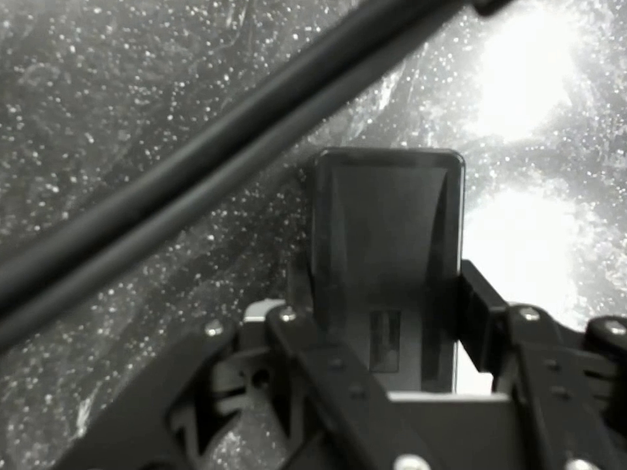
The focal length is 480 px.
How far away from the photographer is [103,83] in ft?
0.549

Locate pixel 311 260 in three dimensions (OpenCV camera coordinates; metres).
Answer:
(-0.001, 0.008, 0.156)

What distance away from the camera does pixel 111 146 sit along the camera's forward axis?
16.8 cm

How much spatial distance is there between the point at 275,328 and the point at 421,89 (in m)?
0.122

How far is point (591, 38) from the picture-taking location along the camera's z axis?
0.679 feet

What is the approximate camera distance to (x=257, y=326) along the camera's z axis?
126mm

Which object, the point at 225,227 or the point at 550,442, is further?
the point at 225,227

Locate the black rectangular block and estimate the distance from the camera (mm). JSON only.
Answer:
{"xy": [388, 254], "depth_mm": 155}

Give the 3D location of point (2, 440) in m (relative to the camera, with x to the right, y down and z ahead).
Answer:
(-0.110, 0.073, 0.163)

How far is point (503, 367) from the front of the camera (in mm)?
118

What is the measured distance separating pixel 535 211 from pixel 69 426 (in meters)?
0.200

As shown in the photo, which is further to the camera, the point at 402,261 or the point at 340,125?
the point at 340,125

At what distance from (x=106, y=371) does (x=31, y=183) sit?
2.84 inches

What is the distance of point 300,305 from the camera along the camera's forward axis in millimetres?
132

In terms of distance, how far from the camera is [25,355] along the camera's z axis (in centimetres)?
16.4

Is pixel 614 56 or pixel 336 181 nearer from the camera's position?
pixel 336 181

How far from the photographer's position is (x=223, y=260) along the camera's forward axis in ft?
0.585

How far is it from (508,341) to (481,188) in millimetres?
98
